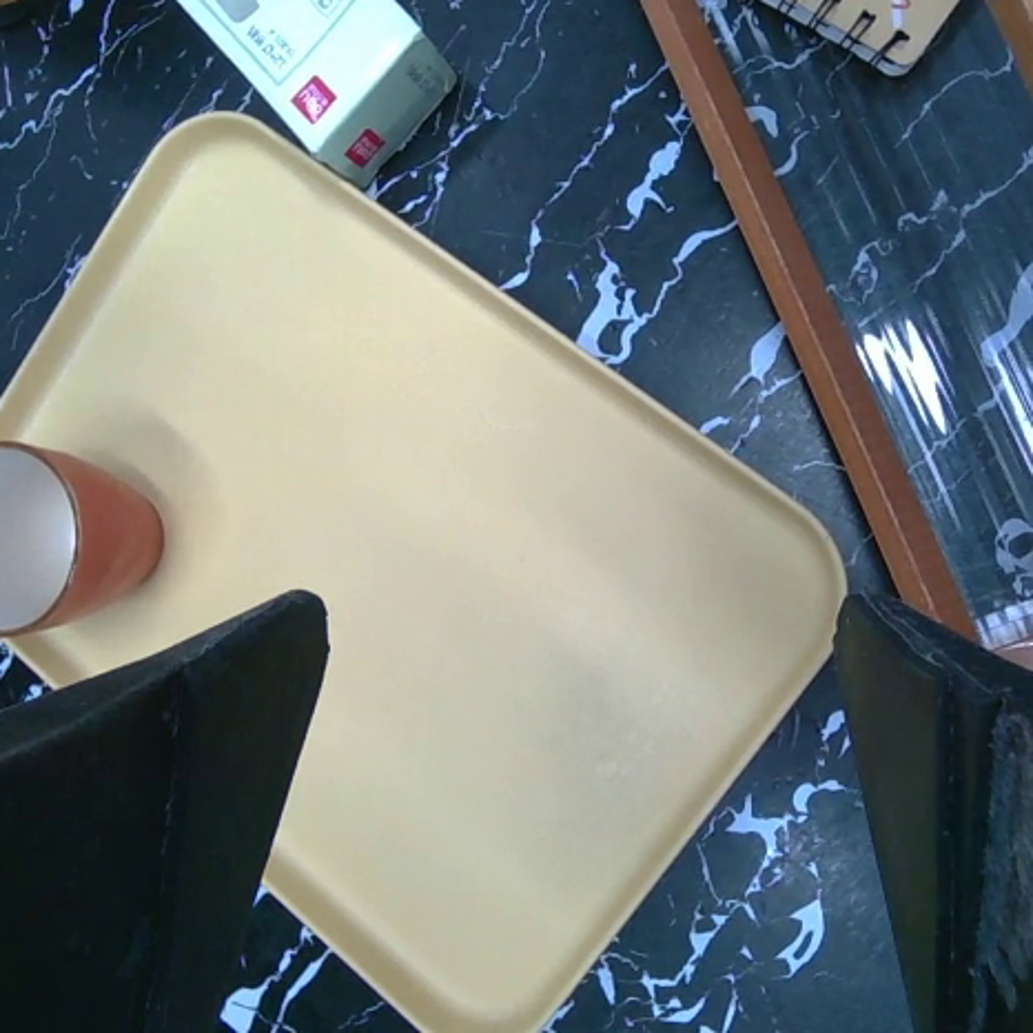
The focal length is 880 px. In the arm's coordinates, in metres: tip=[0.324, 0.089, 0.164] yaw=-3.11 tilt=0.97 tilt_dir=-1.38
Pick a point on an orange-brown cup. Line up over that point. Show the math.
Orange-brown cup: pixel (32, 539)
Spot straight below the gripper: (690, 589)
Gap right in the image: about -0.209 m
Gap up in the image: about 0.017 m
Image right, in the arm's axes = (cos(yaw), sin(yaw)) = (cos(-3.11), sin(-3.11)) = (-1.000, -0.032)
Image up, in the arm's axes = (-sin(yaw), cos(yaw)) = (0.032, -1.000)
Move = gap right * image right + gap up * image up = -0.209 * (-1.000, -0.032) + 0.017 * (0.032, -1.000) = (0.210, -0.010) m
New position = tip + move = (0.324, 0.089) + (0.210, -0.010) = (0.534, 0.079) m
Length of the move = sqrt(0.210^2 + (-0.010)^2) = 0.210 m
Lined up before moving (within 0.02 m)? 0.210 >= 0.02, so no
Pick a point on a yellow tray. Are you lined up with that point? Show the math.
Yellow tray: pixel (584, 610)
Spot straight below the gripper: (690, 589)
Gap right in the image: about -0.036 m
Gap up in the image: about -0.008 m
Image right, in the arm's axes = (cos(yaw), sin(yaw)) = (cos(-3.11), sin(-3.11)) = (-1.000, -0.032)
Image up, in the arm's axes = (-sin(yaw), cos(yaw)) = (0.032, -1.000)
Move = gap right * image right + gap up * image up = -0.036 * (-1.000, -0.032) + (-0.008) * (0.032, -1.000) = (0.036, 0.009) m
New position = tip + move = (0.324, 0.089) + (0.036, 0.009) = (0.360, 0.098) m
Length of the move = sqrt(0.036^2 + 0.009^2) = 0.037 m
Lined up (within 0.02 m)? 0.037 >= 0.02, so no
